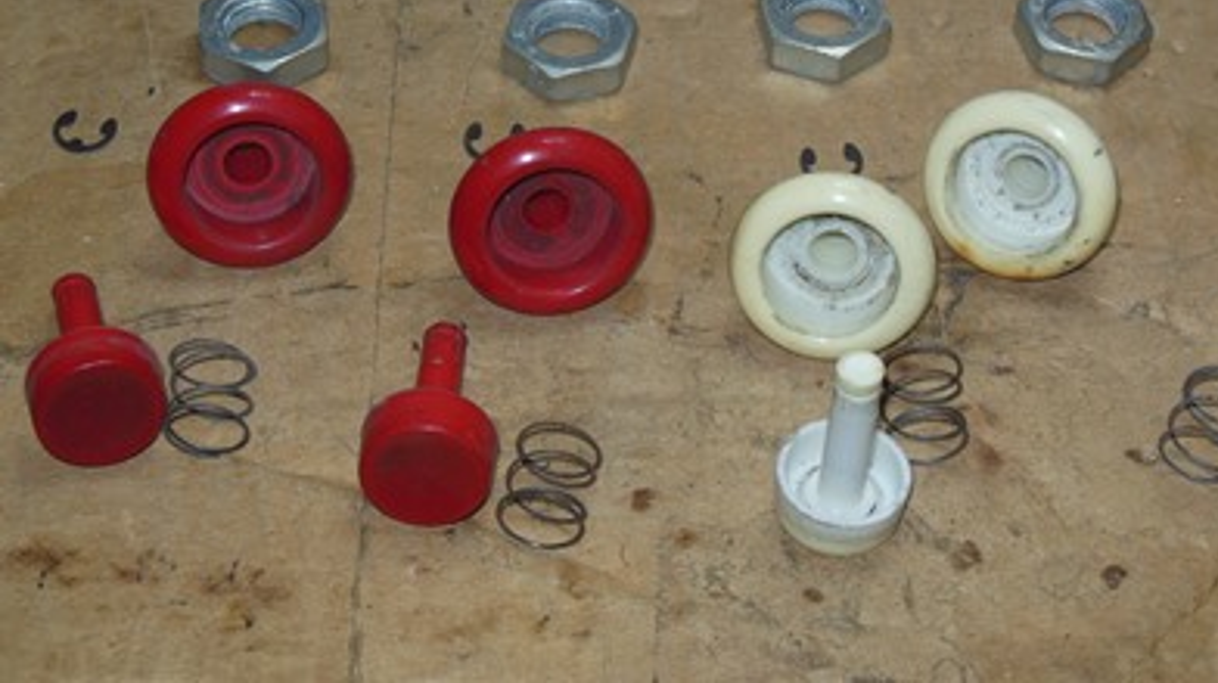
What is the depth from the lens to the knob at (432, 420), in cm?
37.9
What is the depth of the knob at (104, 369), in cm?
38.4
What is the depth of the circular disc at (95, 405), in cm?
37.4
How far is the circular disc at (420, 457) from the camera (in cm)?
36.7
